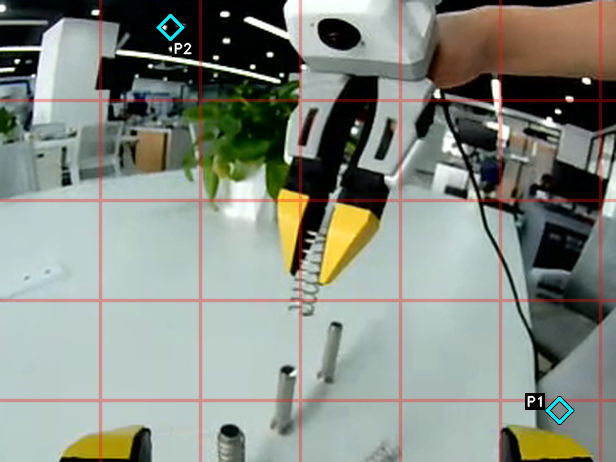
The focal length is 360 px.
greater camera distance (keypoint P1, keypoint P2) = Keypoint P2.
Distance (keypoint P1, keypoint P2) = 6846mm.
